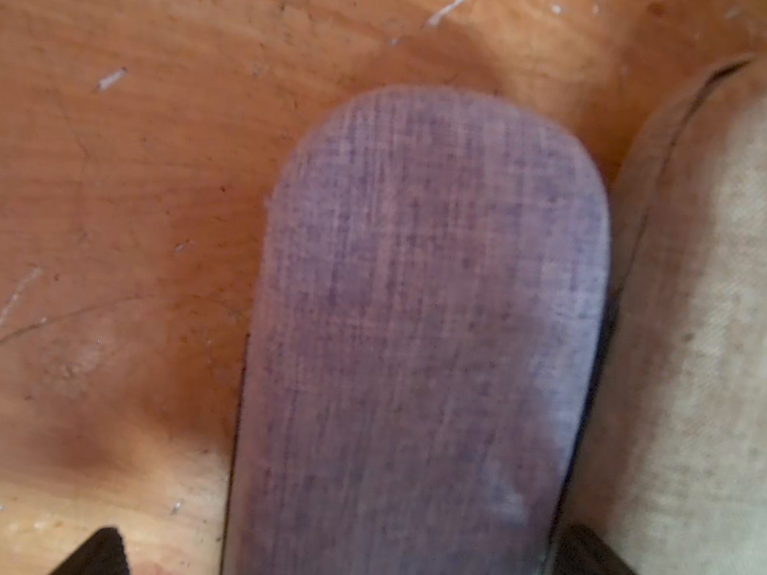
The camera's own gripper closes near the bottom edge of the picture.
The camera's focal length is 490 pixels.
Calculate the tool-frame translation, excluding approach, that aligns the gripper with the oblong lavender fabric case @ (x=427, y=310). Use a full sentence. The horizontal and vertical correction to target the oblong lavender fabric case is 1.5 cm right and 4.9 cm up.
